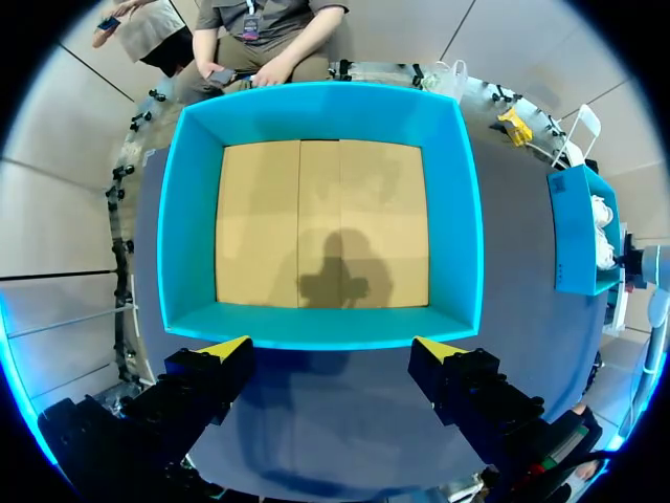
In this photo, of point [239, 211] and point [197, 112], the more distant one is point [239, 211].
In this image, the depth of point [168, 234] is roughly 21.5 cm.
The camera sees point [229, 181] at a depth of 33.8 cm.
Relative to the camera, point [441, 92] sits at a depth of 104.1 cm.
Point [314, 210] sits 34.1 cm from the camera.
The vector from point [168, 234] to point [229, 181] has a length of 16.1 cm.
